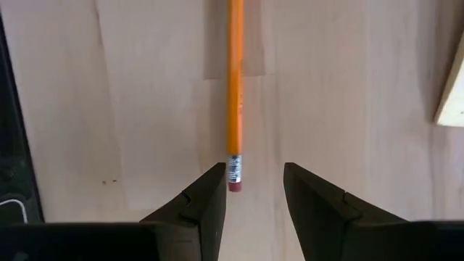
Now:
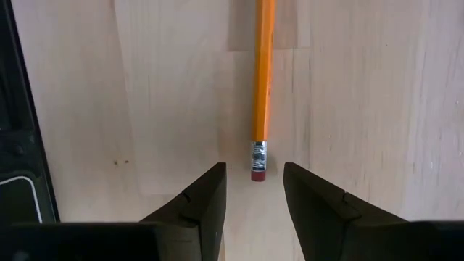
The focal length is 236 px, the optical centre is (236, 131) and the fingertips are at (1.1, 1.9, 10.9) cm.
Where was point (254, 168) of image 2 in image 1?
[231, 179]
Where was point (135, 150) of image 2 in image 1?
[123, 170]
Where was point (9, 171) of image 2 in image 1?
[1, 194]
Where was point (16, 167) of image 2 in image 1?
[7, 190]
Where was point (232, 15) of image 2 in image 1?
[206, 48]
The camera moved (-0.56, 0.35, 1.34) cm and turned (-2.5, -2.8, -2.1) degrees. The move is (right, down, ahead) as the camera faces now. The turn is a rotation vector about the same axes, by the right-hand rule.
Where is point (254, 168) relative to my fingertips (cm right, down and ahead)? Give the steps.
Match in image 1: (231, 179)
Lens distortion: small
With the camera's turn undone = (231, 179) rotated by (2.5, 2.8, 2.1) degrees = (241, 168)
Shift in x = 241 - 254 = -13 px
Pixels from centre = 241 - 236 = 5 px
Depth = (focal length * move right - pixels from centre * move ahead) / shift = (236 * (-0.56) - 5 * 1.34) / (-13) = (-132.16 - 6.7) / (-13) = -138.86 / (-13) = 10.7 cm
Right of the camera = (x - centre x) * depth / focal length = (254 - 236) * 10.7 / 236 = 0.8 cm
Down from the camera = (y - centre y) * depth / focal length = (168 - 131) * 10.7 / 236 = 1.7 cm
From the fingertips = (right, down, depth) - fingertips = (0.8, 1.7, 10.7) - (1.1, 1.9, 10.9) = (-0.3, -0.2, -0.2) cm
Is that point where the fingertips would close? yes
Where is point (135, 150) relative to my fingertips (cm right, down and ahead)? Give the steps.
Match in image 1: (123, 170)
Lens distortion: small
With the camera's turn undone = (123, 170) rotated by (2.5, 2.8, 2.1) degrees = (136, 155)
Shift in y = 155 - 150 = 5 px, too small to triangulate
Estimated depth ≈ 11.6 cm
Right of the camera = (x - centre x) * depth / focal length = (135 - 236) * 11.6 / 236 = -5.0 cm
Down from the camera = (y - centre y) * depth / focal length = (150 - 131) * 11.6 / 236 = 0.9 cm
From the fingertips = (right, down, depth) - fingertips = (-5.0, 0.9, 11.6) - (1.1, 1.9, 10.9) = (-6.1, -1.0, 0.7) cm
Is that point where the fingertips would close? no
